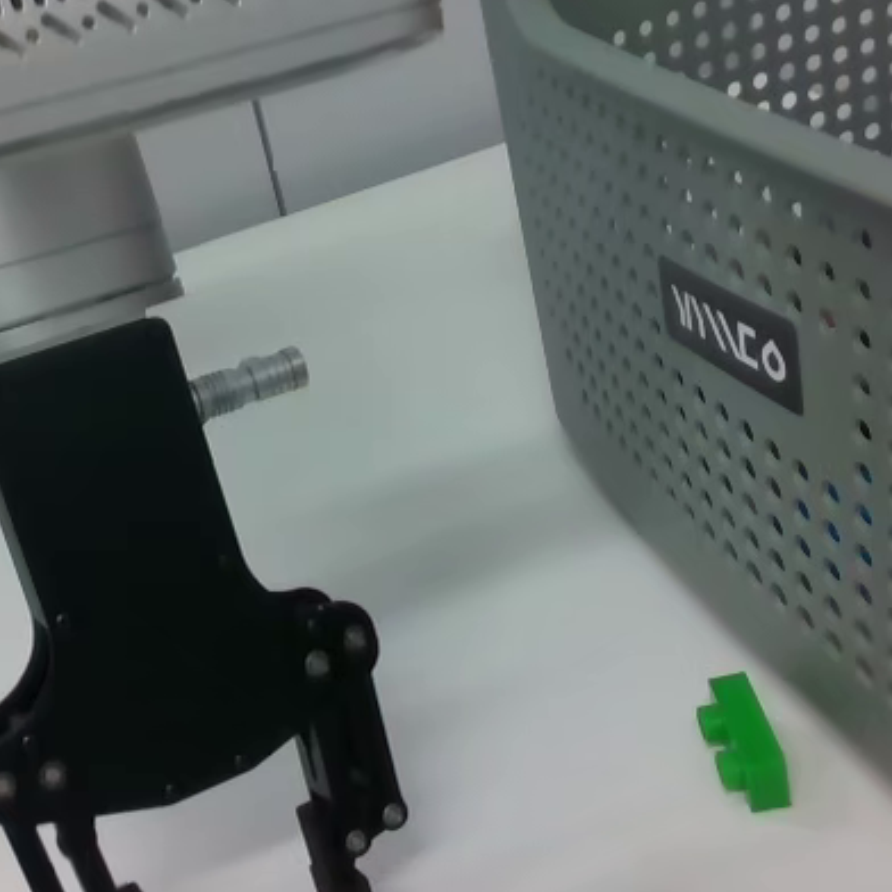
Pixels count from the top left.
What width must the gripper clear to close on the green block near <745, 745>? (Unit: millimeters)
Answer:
Approx. 15 mm
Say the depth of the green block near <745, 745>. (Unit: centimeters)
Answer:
Approx. 32.3 cm
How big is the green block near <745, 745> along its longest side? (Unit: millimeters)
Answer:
Approx. 34 mm
